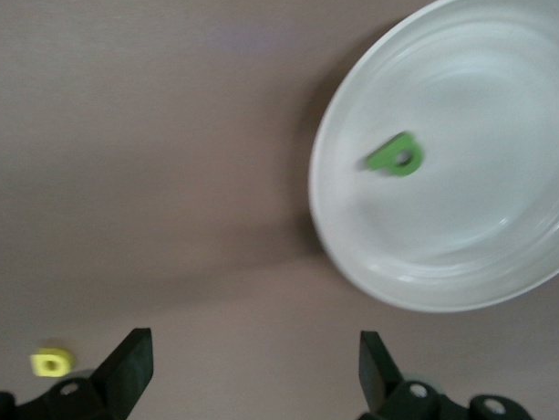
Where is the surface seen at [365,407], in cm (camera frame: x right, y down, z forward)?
(7.8, 18.1, 32.0)

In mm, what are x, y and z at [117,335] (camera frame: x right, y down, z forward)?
(-130, 100, 281)

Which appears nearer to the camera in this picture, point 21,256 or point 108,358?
point 108,358

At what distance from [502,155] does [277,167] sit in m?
0.145

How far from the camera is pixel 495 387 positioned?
31.3 cm

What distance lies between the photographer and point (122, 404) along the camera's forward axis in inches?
4.79

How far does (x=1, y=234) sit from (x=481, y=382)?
1.319ft

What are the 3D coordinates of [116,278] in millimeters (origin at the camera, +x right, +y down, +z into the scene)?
(-120, 50, 260)

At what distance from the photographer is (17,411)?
10.3 centimetres

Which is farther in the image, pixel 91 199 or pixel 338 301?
pixel 338 301

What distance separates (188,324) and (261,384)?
8.8 centimetres

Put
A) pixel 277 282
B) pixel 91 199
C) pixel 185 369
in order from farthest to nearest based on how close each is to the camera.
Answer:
pixel 185 369
pixel 277 282
pixel 91 199

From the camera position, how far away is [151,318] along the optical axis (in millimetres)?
275

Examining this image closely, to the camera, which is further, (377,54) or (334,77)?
(334,77)

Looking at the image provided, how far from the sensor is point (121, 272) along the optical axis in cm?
25.8

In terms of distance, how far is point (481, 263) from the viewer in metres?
0.250

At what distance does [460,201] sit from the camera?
0.775 ft

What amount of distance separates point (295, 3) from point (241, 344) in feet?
0.807

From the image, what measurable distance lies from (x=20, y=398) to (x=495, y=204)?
414 mm

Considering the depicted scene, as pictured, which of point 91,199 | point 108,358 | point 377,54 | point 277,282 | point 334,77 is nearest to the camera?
point 108,358

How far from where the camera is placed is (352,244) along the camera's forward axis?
9.30 inches

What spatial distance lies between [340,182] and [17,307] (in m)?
0.259

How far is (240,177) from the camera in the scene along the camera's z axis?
231 millimetres
